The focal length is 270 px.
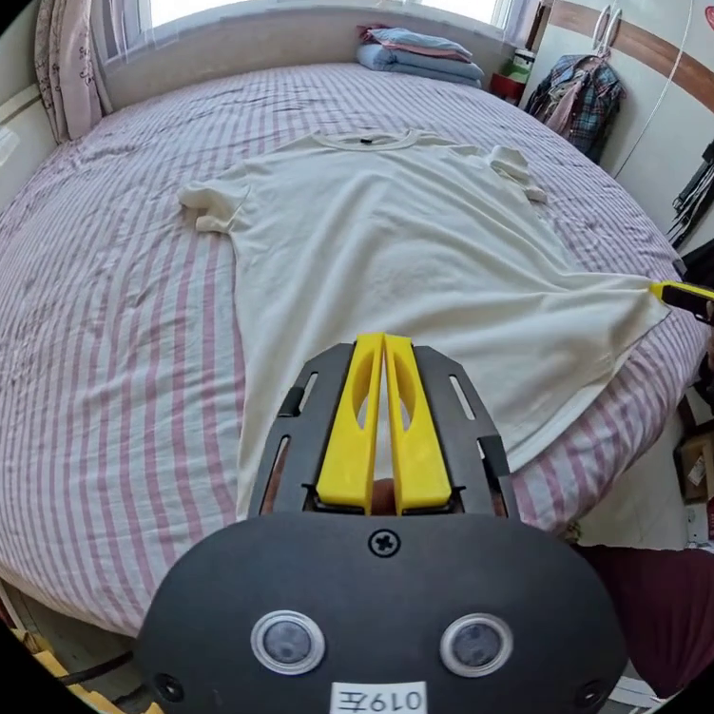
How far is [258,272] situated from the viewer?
249 mm

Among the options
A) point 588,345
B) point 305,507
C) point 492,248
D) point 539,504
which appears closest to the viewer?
point 305,507

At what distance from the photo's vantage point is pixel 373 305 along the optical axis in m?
0.234

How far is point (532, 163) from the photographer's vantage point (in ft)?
1.350

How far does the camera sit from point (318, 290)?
0.788 ft

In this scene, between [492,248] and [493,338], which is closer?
[493,338]

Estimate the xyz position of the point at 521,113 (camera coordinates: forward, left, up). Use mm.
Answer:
(600, -597, 888)

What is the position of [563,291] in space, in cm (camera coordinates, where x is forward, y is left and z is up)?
(24.8, -24.0, 7.3)

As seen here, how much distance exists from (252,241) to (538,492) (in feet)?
1.184

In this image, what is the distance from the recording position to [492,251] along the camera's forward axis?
0.264 metres

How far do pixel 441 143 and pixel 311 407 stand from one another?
0.548 meters

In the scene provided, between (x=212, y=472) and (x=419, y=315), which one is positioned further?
(x=419, y=315)

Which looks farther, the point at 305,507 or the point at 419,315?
the point at 419,315

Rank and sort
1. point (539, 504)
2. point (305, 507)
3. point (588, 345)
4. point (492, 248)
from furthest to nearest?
point (492, 248) → point (588, 345) → point (539, 504) → point (305, 507)

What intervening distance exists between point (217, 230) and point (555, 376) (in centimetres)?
39.8

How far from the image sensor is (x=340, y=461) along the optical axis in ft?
0.235

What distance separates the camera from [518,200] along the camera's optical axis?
0.314m

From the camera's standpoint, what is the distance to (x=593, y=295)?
240 mm

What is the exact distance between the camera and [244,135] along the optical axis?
0.399 m

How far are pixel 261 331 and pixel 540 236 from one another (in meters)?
0.370

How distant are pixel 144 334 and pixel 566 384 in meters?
0.412

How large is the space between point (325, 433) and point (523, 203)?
0.429m

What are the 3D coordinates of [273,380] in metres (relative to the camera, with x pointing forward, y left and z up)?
(0.209, 0.067, -0.019)
